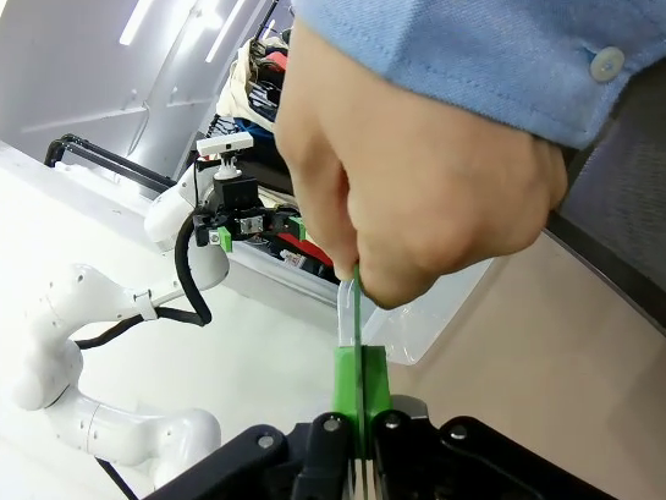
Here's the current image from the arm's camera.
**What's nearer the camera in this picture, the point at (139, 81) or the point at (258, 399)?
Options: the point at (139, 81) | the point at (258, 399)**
the point at (258, 399)

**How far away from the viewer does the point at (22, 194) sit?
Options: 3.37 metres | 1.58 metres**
1.58 metres

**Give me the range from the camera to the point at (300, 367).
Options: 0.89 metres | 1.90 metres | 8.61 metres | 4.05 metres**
1.90 metres

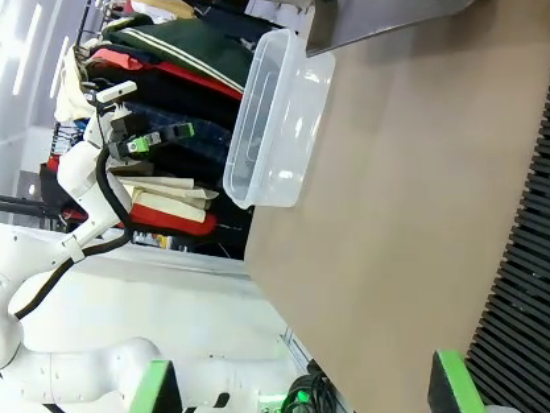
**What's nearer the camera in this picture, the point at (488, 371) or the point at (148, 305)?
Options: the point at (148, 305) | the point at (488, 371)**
the point at (488, 371)

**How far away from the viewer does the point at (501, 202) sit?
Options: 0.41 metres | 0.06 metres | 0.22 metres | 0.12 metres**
0.41 metres

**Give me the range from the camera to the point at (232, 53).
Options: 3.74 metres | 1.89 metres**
1.89 metres

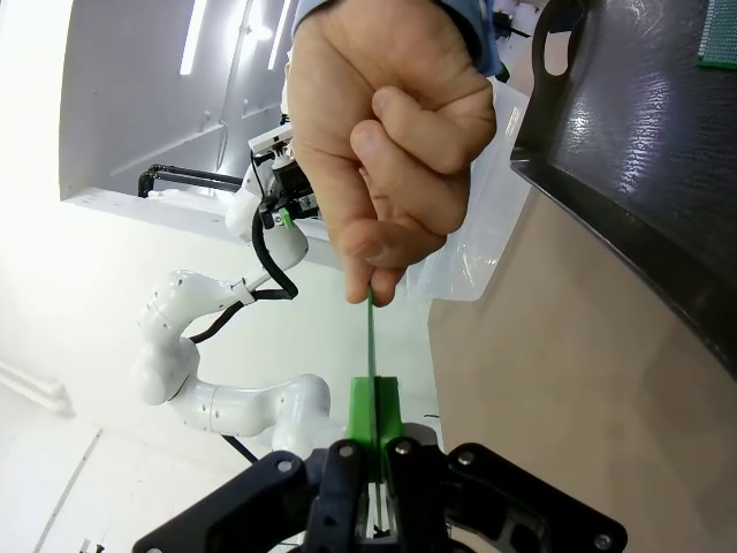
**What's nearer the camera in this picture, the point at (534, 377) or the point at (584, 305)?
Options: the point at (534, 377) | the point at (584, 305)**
the point at (584, 305)

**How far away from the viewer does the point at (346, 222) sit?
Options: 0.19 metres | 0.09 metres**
0.19 metres

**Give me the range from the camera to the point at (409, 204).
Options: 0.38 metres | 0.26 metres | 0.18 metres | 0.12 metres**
0.18 metres

